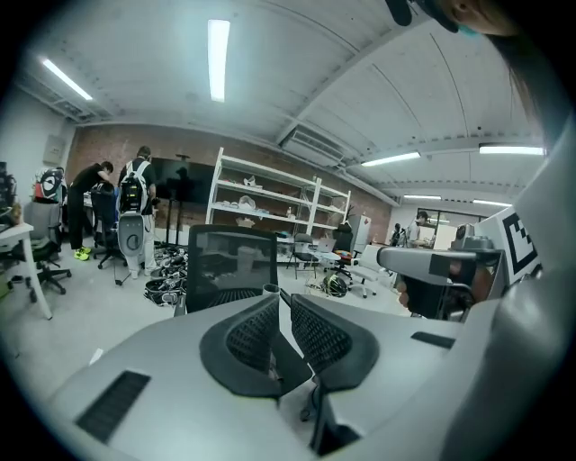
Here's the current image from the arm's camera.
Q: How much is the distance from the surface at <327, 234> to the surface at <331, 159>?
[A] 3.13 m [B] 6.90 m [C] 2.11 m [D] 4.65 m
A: C
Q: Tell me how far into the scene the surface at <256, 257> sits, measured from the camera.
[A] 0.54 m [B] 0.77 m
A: B
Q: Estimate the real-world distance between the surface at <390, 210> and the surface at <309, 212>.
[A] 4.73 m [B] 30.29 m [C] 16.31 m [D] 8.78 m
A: A
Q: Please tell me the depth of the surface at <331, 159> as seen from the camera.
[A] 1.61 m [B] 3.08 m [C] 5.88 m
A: B
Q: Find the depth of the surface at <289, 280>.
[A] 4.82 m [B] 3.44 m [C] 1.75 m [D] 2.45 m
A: D
